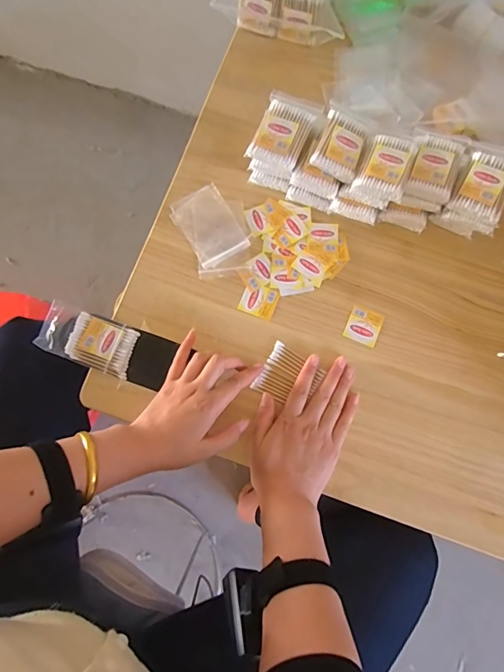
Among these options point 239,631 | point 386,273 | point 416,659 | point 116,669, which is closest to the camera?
point 116,669

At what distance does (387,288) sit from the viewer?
1.744ft

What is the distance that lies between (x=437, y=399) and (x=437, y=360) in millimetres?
46

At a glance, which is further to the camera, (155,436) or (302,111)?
(302,111)

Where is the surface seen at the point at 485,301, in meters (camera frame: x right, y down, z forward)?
(0.286, -0.043, 0.525)

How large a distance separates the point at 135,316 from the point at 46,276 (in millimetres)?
653

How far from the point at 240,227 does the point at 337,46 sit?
0.30 meters

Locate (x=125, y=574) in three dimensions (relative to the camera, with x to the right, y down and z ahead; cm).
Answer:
(-15.5, 29.0, 51.7)

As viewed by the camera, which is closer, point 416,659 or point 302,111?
point 302,111

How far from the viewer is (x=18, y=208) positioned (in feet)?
3.59

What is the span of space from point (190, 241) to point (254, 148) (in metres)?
0.14

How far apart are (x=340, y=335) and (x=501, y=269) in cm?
21.8

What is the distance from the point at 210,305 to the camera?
1.721 feet

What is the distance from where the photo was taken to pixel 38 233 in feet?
3.52

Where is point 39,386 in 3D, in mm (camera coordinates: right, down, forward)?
(-283, 66, 558)

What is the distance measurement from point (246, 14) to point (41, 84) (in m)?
0.87

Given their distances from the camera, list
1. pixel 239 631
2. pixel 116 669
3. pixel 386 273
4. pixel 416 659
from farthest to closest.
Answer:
pixel 416 659
pixel 386 273
pixel 239 631
pixel 116 669

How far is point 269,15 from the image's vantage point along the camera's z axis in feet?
1.88

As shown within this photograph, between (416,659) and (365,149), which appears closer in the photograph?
(365,149)

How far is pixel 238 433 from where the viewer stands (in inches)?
18.38

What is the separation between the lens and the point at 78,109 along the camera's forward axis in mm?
1147

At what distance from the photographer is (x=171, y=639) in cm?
46.5

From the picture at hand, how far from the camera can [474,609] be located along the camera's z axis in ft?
3.03
